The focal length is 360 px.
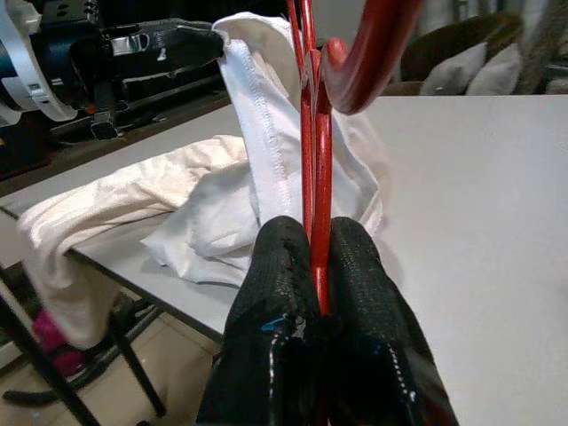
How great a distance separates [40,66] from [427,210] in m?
0.35

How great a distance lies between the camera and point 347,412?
0.201 ft

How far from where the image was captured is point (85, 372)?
105.9cm

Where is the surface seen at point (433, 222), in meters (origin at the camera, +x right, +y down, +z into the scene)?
(0.148, 0.012, 0.356)

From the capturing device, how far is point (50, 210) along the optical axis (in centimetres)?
52.5

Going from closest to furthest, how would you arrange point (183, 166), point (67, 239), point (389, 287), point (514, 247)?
point (389, 287) < point (514, 247) < point (67, 239) < point (183, 166)

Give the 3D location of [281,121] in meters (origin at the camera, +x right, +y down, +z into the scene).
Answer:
(-0.003, -0.057, 0.229)

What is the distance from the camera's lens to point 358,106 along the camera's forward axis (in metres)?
0.06

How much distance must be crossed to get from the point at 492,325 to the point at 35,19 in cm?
35.9

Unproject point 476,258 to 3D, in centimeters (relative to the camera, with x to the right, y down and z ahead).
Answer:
(16.0, 4.0, 30.0)

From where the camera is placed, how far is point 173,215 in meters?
0.39

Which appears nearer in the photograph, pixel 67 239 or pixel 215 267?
pixel 215 267

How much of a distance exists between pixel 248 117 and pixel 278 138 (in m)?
0.03

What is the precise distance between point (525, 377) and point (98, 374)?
118.8 centimetres

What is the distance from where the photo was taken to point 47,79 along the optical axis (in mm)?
228

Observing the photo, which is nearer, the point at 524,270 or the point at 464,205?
the point at 524,270

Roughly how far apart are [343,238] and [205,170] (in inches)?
19.06

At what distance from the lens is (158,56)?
0.793 ft

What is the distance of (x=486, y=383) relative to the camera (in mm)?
207

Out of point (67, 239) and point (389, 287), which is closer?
point (389, 287)

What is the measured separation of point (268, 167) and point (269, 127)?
0.03m

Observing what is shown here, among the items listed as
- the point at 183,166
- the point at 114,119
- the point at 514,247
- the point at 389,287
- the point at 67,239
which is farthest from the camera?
the point at 183,166

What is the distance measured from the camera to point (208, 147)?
2.044 ft
